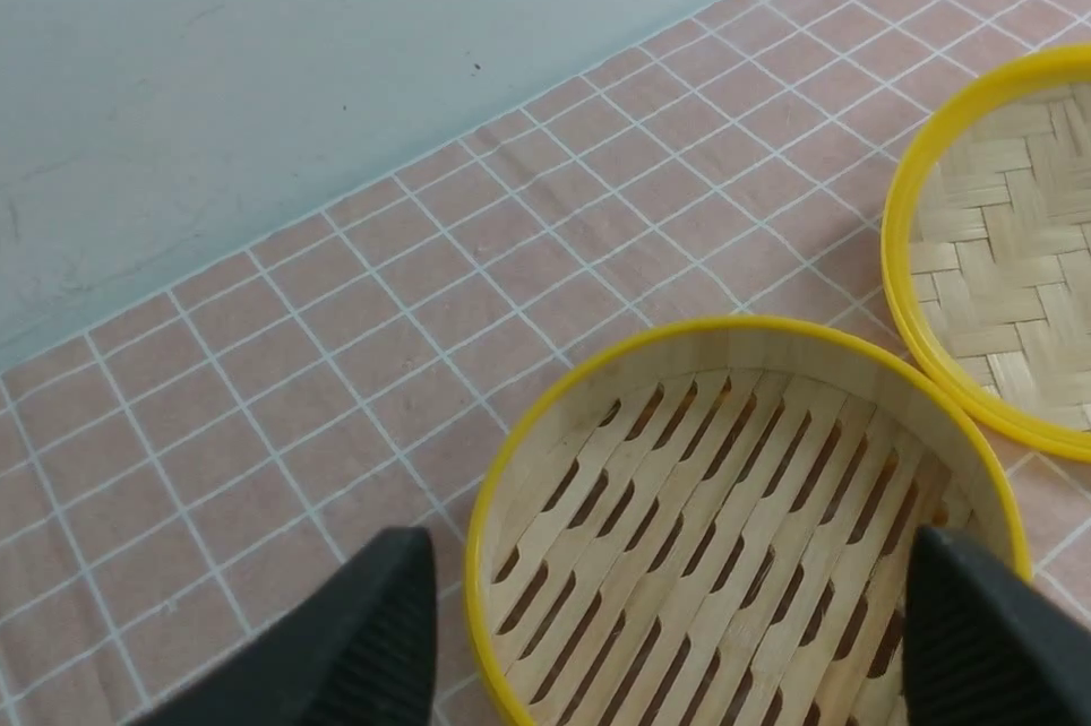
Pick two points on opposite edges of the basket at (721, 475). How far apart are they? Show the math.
Real span ≈ 22.3 cm
Opposite edges: (472, 521), (1019, 521)
Span in the image = 1019 - 472 = 547 px
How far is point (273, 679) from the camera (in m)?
0.082
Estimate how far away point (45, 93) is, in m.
0.483
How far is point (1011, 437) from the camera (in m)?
0.492
